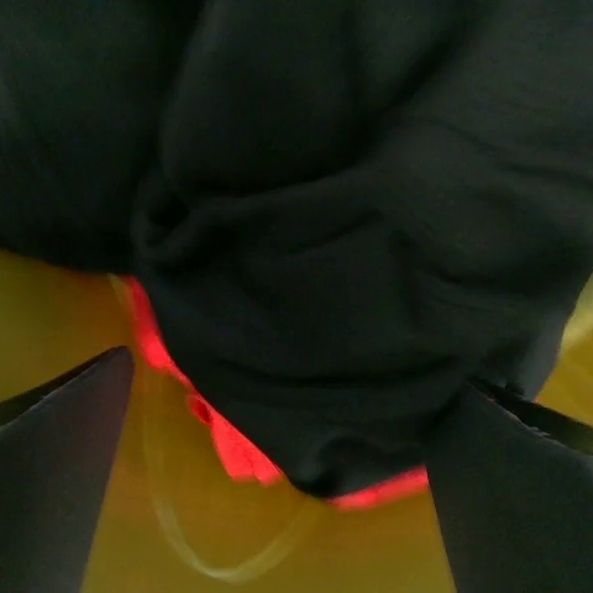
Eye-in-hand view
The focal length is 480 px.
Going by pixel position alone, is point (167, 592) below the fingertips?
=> yes
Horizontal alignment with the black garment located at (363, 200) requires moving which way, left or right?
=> right
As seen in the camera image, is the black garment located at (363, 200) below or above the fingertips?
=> above
